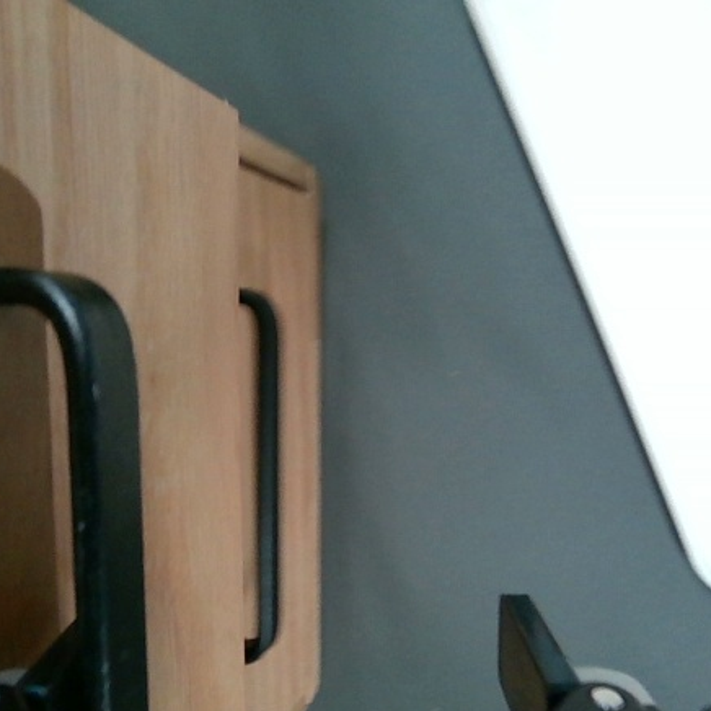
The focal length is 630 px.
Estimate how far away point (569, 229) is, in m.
0.342
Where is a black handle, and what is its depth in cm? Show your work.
Position in the image: (268, 411)
Edges: (259, 292), (264, 652)
Size in pixels = √((264 - 259)² + (652 - 292)²) = 360 px
Real size ≈ 16.5 cm
Distance = focal length × real size / size in pixels = 630 × 16.5 / 360 = 28.9 cm
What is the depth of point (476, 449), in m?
0.376
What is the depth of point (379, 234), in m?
0.383
